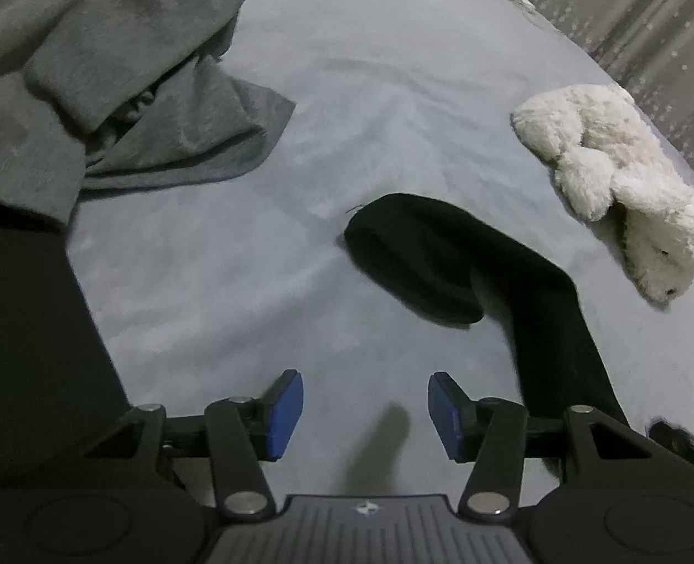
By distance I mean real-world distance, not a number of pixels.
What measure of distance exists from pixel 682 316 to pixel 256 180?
478 mm

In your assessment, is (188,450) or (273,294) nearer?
(188,450)

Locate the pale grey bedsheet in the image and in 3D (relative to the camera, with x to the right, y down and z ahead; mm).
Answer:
(389, 66), at (36, -190, 329)

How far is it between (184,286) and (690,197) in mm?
422

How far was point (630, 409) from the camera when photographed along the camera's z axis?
24.2cm

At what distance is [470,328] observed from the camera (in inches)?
8.48

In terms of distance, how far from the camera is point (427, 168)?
0.887 ft

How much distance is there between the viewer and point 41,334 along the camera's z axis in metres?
0.113

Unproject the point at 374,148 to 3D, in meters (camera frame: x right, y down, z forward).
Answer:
(0.018, -0.086, 0.257)

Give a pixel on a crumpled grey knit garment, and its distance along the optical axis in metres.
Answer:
(85, 66), 0.136 metres

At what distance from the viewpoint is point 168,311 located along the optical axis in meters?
0.155

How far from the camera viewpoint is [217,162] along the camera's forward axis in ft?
0.645

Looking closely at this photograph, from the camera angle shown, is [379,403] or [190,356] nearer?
[190,356]

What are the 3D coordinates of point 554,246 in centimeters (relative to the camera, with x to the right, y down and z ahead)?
(16.1, -2.8, 29.2)

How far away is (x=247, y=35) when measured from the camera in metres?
0.275

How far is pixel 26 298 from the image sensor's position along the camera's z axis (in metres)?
0.115

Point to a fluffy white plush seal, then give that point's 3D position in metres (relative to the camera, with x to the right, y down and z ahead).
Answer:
[634, 189], at (0.262, -0.086, 0.304)

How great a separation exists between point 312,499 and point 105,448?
0.049m

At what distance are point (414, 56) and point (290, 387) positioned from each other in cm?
36.4

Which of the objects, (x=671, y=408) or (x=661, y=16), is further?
(x=661, y=16)
